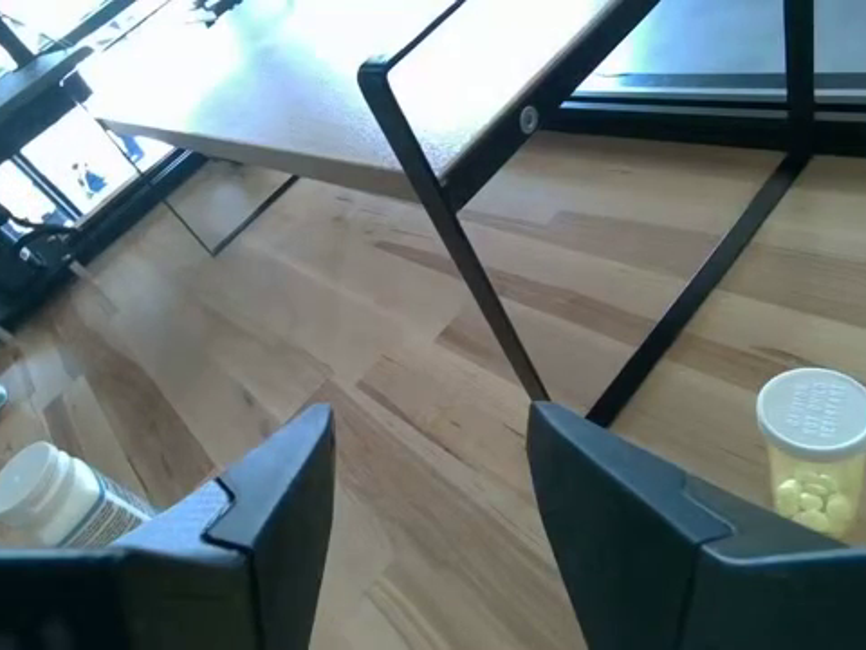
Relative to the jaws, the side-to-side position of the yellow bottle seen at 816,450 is 104 mm to the right.
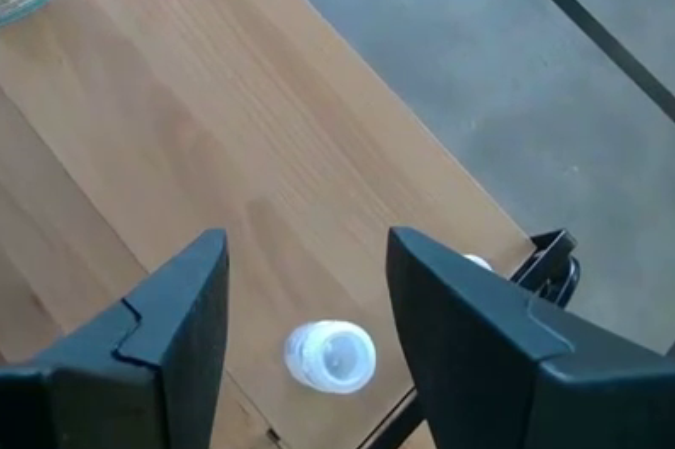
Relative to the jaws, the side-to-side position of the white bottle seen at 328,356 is 19 mm to the right.
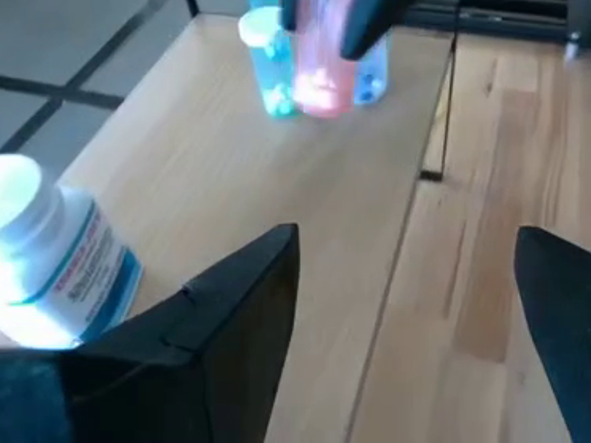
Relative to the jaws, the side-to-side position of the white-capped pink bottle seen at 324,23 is 25 mm to the left.
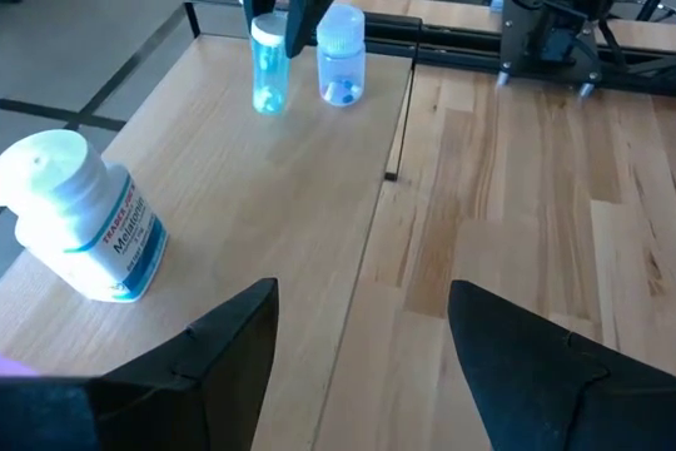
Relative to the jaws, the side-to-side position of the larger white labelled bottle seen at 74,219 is 119 mm to the left.
